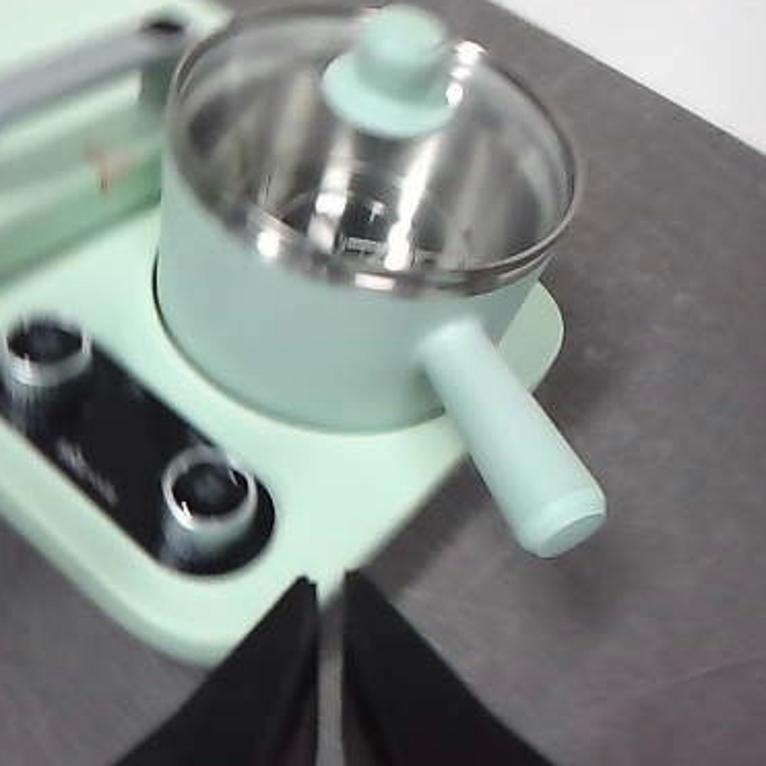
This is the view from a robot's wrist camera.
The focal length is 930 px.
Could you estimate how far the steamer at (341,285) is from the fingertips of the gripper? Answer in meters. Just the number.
0.196
